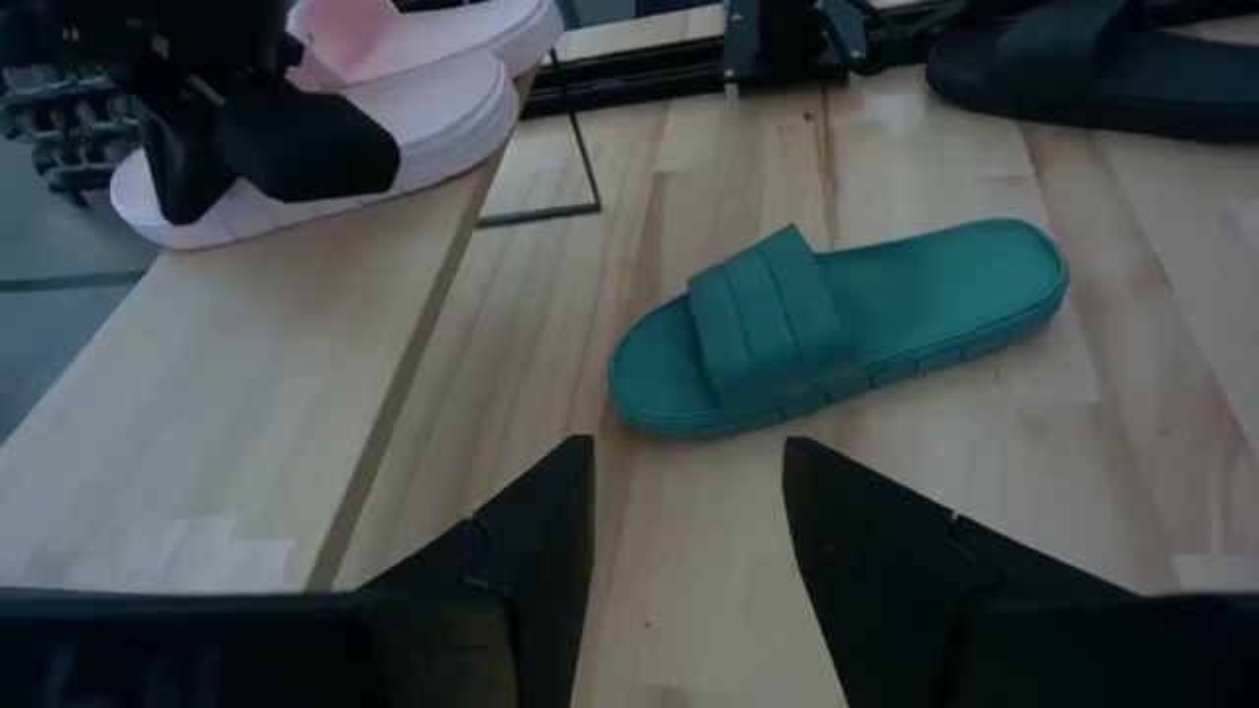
Listing them right to left as the camera sees them, which should I name first, the teal slide at (797, 327) or the black slide at (1069, 67)?
the black slide
If you subtract the horizontal image position of the teal slide at (797, 327) from that of the black slide at (1069, 67), measured from the left edge, is the result positive?
yes
